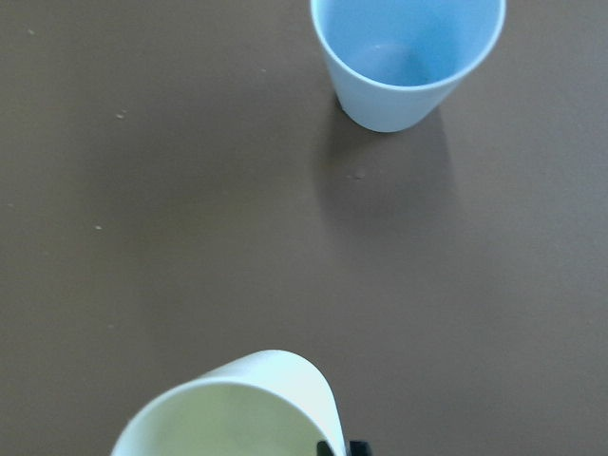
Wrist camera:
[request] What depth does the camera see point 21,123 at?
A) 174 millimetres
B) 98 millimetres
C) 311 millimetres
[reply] C
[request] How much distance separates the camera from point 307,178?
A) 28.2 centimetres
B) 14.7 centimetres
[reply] A
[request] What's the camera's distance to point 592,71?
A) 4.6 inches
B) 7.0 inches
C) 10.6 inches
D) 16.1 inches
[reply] C
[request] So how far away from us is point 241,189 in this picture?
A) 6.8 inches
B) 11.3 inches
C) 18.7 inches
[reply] B
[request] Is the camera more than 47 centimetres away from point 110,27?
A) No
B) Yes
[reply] A
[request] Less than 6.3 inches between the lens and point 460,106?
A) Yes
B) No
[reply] B
